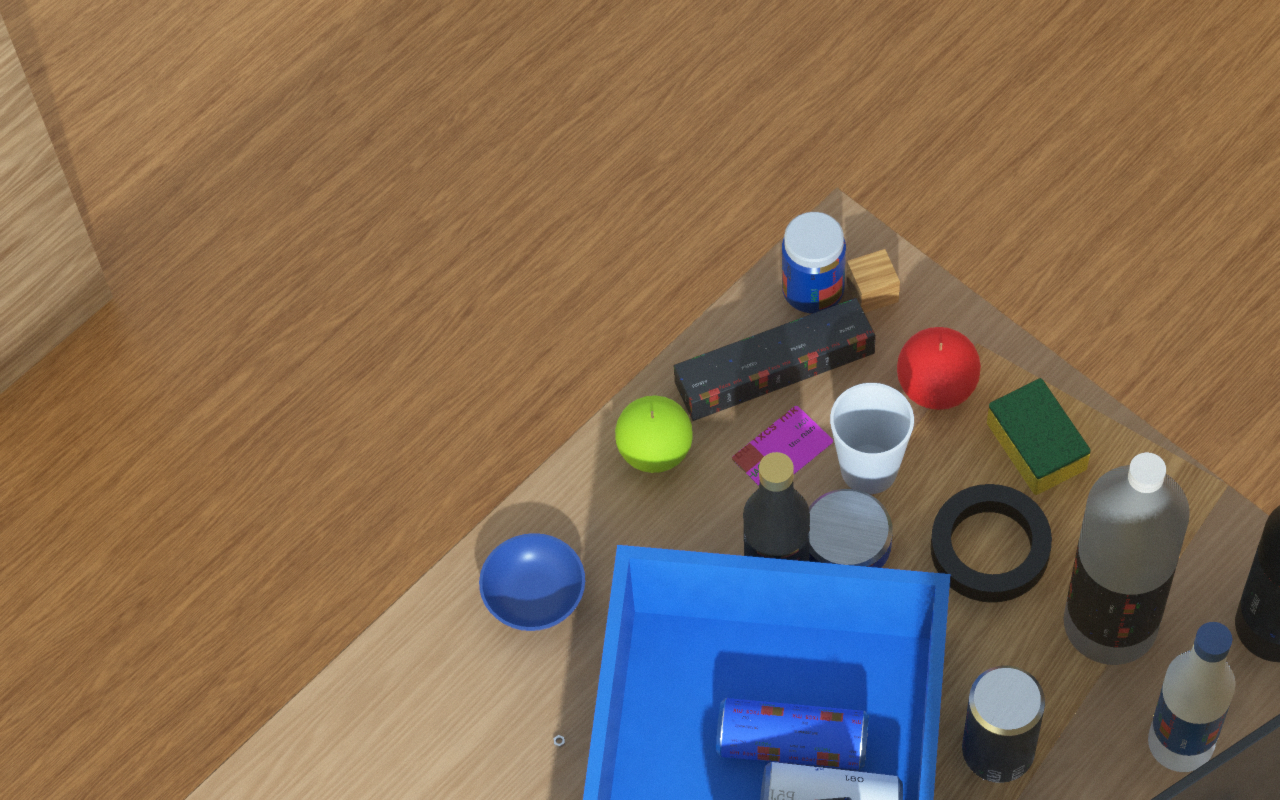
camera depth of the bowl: 2.77 m
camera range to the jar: 2.81 m
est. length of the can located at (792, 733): 0.13 m
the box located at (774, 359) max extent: 0.20 m
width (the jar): 0.06 m
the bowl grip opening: 0.10 m
